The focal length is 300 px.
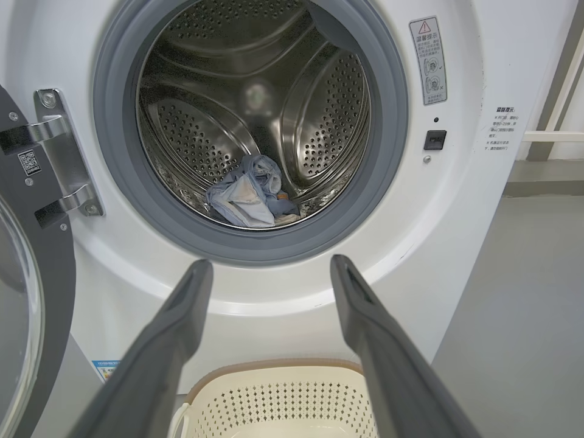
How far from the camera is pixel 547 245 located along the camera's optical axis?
902mm

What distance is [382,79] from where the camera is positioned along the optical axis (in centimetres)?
27.5

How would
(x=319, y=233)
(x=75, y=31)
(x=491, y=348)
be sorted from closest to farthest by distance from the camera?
(x=75, y=31), (x=319, y=233), (x=491, y=348)

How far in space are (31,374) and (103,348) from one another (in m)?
0.288

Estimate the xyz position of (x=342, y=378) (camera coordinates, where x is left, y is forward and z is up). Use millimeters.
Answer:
(-74, 445, -237)

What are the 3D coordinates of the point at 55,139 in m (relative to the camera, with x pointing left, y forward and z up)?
(0.216, 0.252, 0.073)

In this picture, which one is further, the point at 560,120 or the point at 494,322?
the point at 560,120

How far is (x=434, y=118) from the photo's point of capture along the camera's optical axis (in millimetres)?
302

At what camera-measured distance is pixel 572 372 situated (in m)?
0.549

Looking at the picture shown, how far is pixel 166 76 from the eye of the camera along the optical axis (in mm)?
523

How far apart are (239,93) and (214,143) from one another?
108 millimetres

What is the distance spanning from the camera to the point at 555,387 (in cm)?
52.6

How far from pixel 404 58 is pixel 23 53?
33.0 centimetres

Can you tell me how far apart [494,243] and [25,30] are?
110.6 cm

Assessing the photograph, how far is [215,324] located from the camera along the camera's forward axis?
1.355 feet

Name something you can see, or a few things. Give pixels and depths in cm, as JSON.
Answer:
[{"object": "basket", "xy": [280, 368], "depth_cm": 44.3}, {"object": "washing machine", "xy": [462, 213], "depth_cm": 35.0}]

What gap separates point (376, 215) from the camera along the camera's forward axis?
0.362 m

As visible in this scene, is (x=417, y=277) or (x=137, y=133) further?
(x=417, y=277)
